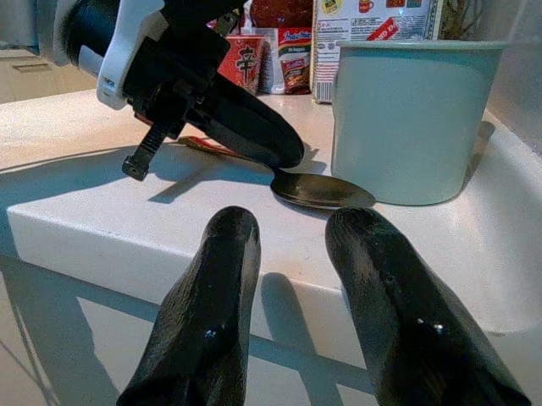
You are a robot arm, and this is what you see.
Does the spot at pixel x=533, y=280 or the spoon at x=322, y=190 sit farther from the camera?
the spoon at x=322, y=190
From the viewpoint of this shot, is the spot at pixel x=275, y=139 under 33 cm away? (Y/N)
Y
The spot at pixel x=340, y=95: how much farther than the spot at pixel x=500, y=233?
around 5.0 cm
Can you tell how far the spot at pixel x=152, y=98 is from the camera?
around 17.5 cm
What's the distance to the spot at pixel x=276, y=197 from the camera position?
around 19.3 cm
